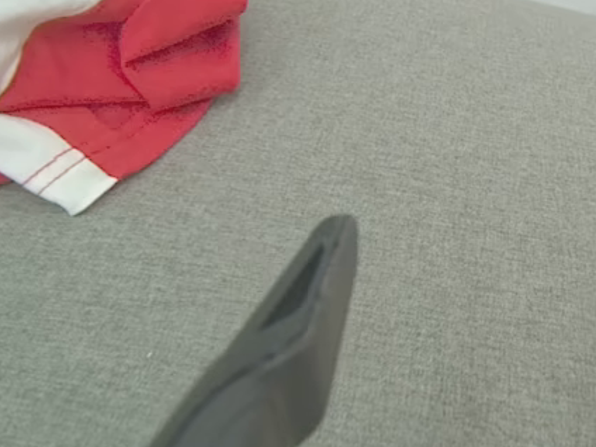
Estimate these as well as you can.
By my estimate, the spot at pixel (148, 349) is 8.0 inches from the camera.
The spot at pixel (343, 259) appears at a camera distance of 3.8 inches.
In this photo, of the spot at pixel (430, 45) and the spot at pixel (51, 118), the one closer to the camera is the spot at pixel (51, 118).
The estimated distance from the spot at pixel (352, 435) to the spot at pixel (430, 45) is 8.0 inches.
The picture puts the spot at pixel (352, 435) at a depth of 7.2 inches.
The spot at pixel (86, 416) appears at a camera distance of 7.5 inches.
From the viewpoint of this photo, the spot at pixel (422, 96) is 11.3 inches away.
